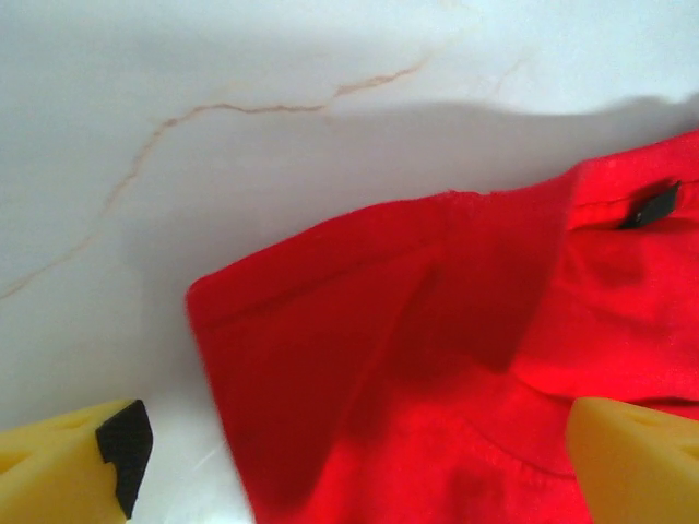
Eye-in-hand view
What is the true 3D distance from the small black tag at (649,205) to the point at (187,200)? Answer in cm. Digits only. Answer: 13.7
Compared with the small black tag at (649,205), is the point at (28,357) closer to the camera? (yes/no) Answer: yes
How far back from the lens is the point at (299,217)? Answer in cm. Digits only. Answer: 11.2
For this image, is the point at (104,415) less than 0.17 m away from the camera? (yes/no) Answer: yes
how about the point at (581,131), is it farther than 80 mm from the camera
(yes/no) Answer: yes
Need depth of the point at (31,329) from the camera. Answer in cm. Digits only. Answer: 9.3
